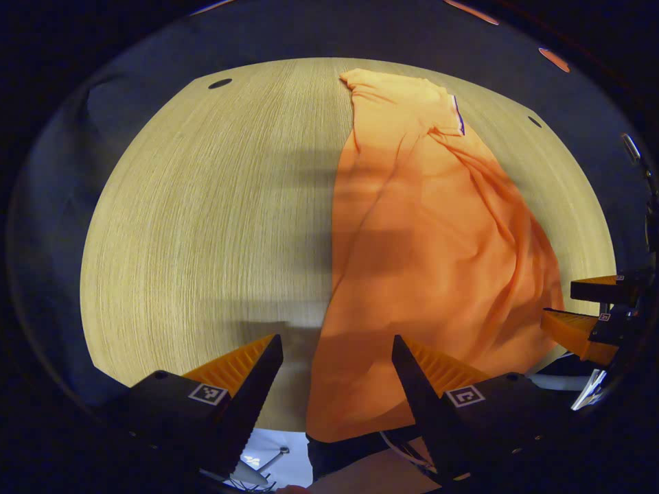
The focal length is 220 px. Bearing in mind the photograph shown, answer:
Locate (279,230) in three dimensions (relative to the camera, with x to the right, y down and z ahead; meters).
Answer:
(-0.048, -0.017, 0.202)

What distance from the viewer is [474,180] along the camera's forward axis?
0.219 meters

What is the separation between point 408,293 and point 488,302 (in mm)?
96

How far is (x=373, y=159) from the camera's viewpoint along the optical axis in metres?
0.225

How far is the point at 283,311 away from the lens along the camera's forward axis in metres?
0.180

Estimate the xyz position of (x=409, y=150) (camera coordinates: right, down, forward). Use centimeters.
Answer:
(9.4, -13.2, 22.7)

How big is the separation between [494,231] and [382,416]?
0.253m

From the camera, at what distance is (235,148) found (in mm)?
233

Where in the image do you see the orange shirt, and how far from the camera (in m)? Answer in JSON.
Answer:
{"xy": [420, 232], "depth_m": 0.200}

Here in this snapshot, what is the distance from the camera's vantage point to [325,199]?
0.699 feet

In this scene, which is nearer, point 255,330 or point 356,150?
point 255,330

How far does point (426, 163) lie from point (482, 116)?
278 mm

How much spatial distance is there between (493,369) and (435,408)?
0.176m

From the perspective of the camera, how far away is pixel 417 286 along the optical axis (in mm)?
184

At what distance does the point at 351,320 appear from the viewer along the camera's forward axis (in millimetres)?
176

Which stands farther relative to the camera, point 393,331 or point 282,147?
point 282,147

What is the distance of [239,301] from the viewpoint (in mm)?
182

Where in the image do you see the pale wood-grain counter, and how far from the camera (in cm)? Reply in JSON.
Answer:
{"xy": [207, 206], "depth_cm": 20.9}
